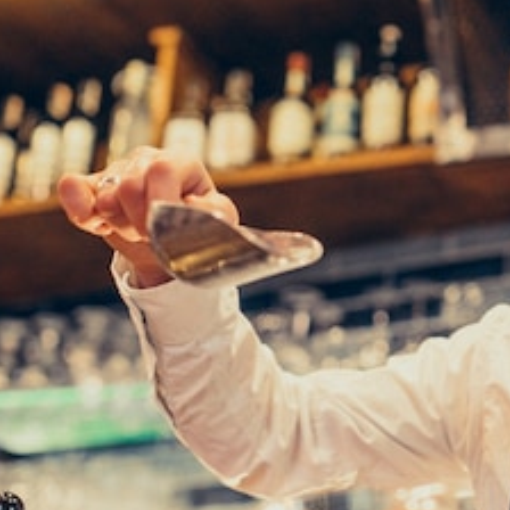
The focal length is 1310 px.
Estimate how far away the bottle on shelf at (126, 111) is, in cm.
298.4
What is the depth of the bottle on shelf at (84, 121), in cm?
305.9
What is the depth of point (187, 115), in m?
2.79
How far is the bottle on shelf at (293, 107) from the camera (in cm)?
283.2
